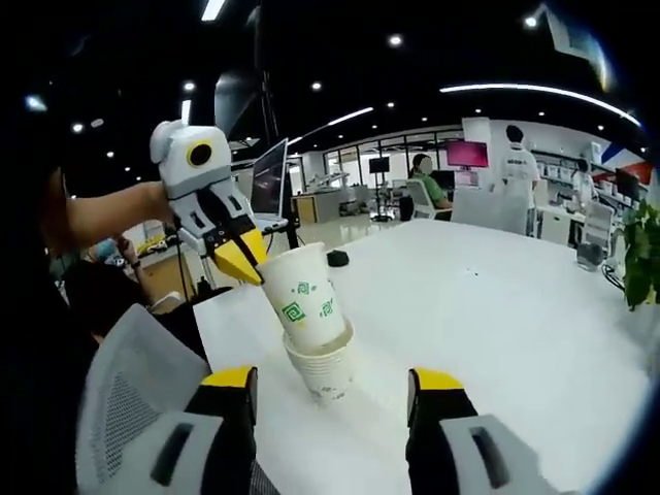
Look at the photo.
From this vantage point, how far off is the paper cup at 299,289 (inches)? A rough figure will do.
7 inches
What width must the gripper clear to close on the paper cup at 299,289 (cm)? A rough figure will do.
6 centimeters
